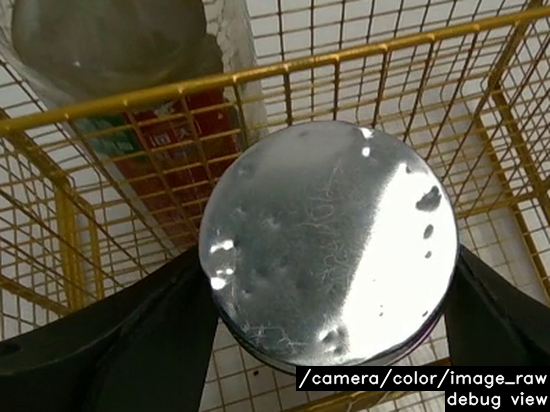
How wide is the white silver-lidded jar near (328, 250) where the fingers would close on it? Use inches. Roughly 2.2 inches.
